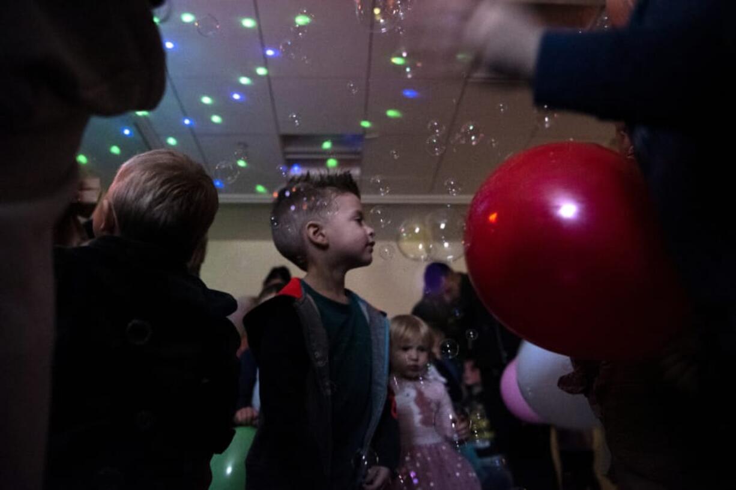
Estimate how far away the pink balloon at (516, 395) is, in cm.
268.8
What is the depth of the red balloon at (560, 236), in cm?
71.3
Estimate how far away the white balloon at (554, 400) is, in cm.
163.6
